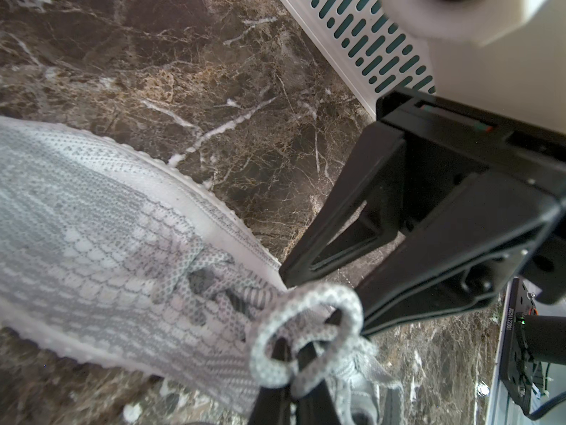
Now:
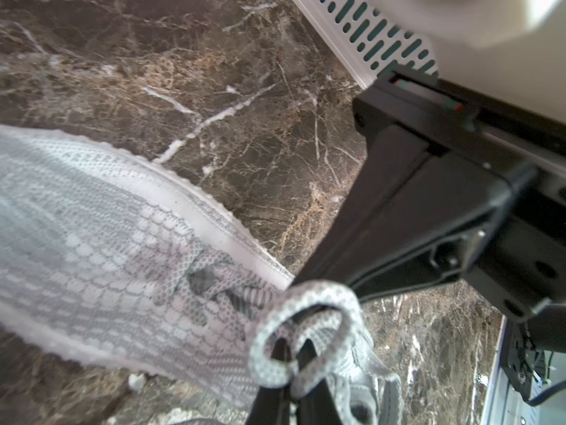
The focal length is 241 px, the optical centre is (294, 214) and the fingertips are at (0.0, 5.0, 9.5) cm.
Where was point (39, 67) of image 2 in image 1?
[34, 79]
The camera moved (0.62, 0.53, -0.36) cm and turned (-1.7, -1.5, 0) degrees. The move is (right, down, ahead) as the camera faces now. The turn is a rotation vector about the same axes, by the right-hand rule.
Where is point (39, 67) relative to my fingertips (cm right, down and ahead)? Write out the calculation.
In image 1: (34, 79)
Lens distortion: small
Without the rotation = (34, 79) rotated by (1.7, 1.5, 0) degrees = (43, 73)
Shift in y = 73 - 67 = 6 px, too small to triangulate
Depth by eye ~ 13.7 cm
Right of the camera ~ -14.5 cm
Down from the camera ~ -7.9 cm
Offset = (right, down, depth) - fingertips = (-14.5, -7.9, 13.7) - (0.0, 5.0, 9.5) = (-14.5, -12.9, 4.2) cm
Is that point where the fingertips would close? no
